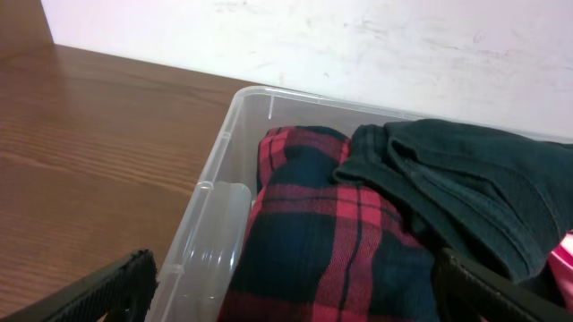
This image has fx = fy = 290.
* **fingertips to the plaid at [331, 241] along approach axis:** 4.9 centimetres
* **tool tip to the dark garment at [466, 183]:** 12.6 centimetres
* **L/R of the plaid at [331, 241] w.r.t. gripper:** right
